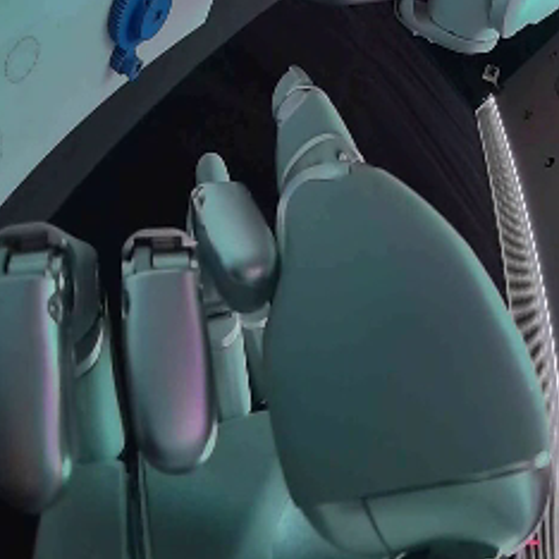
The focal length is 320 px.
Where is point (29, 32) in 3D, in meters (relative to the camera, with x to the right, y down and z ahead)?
(-0.133, -0.096, 0.118)

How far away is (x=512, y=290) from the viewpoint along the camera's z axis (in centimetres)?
160.1

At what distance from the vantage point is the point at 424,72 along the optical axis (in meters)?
1.965

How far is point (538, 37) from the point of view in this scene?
1.955 m

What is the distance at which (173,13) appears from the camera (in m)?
0.255

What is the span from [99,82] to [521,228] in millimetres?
2243

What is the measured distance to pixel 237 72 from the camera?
870mm

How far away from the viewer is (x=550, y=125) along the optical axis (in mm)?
1688

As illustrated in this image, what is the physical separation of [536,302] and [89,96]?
2.003 m

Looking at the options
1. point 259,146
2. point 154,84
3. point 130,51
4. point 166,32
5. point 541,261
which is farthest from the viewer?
point 541,261

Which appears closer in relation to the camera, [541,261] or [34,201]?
[34,201]

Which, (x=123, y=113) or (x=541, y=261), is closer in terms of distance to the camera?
(x=123, y=113)

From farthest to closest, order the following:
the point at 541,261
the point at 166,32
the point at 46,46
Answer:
the point at 541,261 > the point at 166,32 > the point at 46,46

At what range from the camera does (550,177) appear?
1587mm

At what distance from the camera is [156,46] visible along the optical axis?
270 mm

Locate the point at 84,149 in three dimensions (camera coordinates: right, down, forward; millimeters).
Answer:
(-194, -96, 274)

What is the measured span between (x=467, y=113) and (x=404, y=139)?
1.429 m

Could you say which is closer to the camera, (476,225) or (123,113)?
(123,113)

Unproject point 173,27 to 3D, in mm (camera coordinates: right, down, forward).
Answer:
(-112, -201, 275)

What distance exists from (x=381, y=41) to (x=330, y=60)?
710 millimetres

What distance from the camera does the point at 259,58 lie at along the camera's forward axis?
3.117 ft

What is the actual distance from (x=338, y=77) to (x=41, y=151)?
50.72 inches

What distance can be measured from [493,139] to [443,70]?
0.632 metres
